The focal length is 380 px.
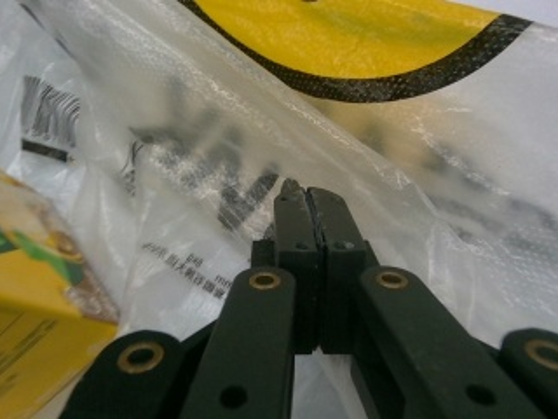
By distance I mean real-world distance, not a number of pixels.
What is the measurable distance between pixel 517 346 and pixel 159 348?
5.4 centimetres

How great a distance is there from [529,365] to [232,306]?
0.148 feet

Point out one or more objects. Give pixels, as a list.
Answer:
- crinkled bag [480, 175]

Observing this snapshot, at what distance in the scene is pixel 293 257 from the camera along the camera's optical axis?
75mm

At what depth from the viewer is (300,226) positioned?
85 mm

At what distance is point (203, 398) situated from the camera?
0.05 metres

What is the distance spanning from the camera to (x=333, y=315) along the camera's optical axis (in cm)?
7.6

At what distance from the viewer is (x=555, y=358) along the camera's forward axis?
55 millimetres

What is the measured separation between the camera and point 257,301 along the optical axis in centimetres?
6.5

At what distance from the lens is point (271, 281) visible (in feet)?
0.23

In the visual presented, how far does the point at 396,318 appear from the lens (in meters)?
0.06

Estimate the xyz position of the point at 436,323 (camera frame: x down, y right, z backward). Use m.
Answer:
(0.018, 0.026, -0.061)

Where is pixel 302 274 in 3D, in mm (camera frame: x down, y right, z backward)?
(13, 5, -75)

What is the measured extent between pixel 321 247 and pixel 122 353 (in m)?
0.04
